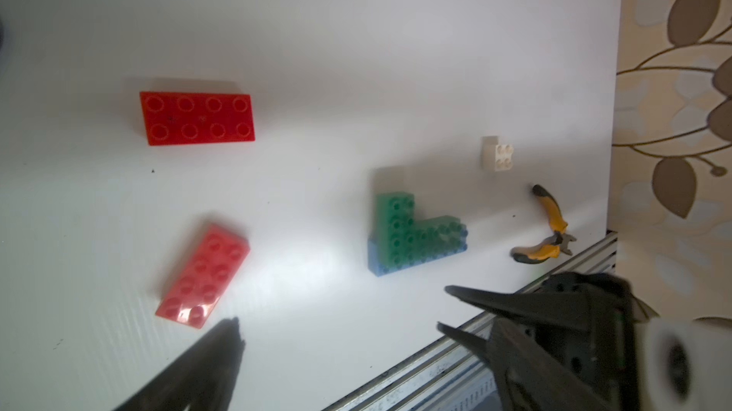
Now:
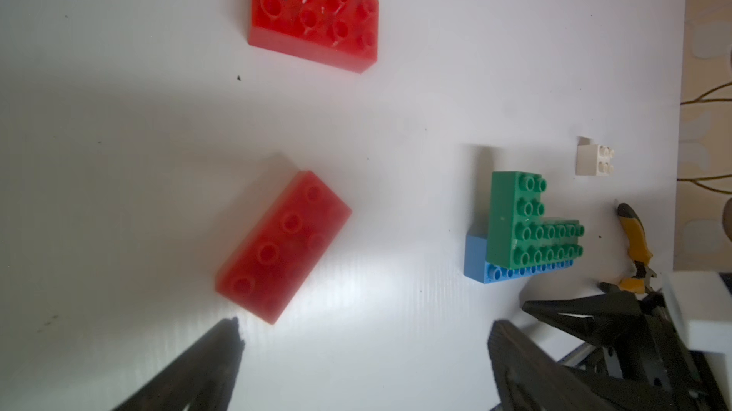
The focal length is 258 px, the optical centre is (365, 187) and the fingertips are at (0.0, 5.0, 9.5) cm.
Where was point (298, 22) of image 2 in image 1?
[182, 136]
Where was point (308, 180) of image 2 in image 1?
[209, 236]
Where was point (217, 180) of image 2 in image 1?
[149, 242]
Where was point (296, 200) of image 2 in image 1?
[202, 252]
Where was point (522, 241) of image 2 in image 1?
[396, 247]
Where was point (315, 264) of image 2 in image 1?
[224, 288]
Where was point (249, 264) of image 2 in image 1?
[174, 296]
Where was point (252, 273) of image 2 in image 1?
[178, 300]
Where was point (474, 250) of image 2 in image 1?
[371, 251]
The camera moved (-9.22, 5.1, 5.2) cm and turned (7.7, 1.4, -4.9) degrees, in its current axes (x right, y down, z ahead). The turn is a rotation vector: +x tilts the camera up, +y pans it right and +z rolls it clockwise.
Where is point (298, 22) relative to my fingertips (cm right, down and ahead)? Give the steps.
Same point in image 1: (182, 136)
Lens distortion: small
Without the rotation = (182, 136) rotated by (-7.7, -1.4, 4.9) degrees = (180, 155)
Parallax in y = 155 - 22 = 133 px
Pixels from centre = 155 - 187 = -32 px
Depth = (focal length * move down - pixels from centre * move ahead) / parallax = (258 * 5.1 - (-32) * 5.2) / 133 = (1315.8 - (-166.4)) / 133 = 1482.2 / 133 = 11.1 cm
Right of the camera: about -2.9 cm
Down from the camera: about -6.6 cm
Offset = (right, down, depth) - fingertips = (-2.9, -6.6, 11.1) - (0.0, 5.0, 9.5) = (-2.9, -11.6, 1.6) cm
Would closing now pinch that exact spot? no
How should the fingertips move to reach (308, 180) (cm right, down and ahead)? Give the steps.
Same point in image 1: (209, 236)
Lens distortion: small
Without the rotation = (209, 236) rotated by (-7.7, -1.4, 4.9) degrees = (190, 259)
Parallax in x = 190 - 308 = -118 px
Pixels from centre = 190 - 365 = -175 px
Depth = (focal length * move right - pixels from centre * move ahead) / parallax = (258 * (-9.22) - (-175) * 5.2) / (-118) = (-2378.76 - (-910)) / (-118) = -1468.76 / (-118) = 12.4 cm
Right of the camera = (x - centre x) * depth / focal length = (308 - 365) * 12.4 / 258 = -2.7 cm
Down from the camera = (y - centre y) * depth / focal length = (180 - 187) * 12.4 / 258 = -0.3 cm
Offset = (right, down, depth) - fingertips = (-2.7, -0.3, 12.4) - (0.0, 5.0, 9.5) = (-2.7, -5.3, 2.9) cm
Would closing now pinch that exact spot? no
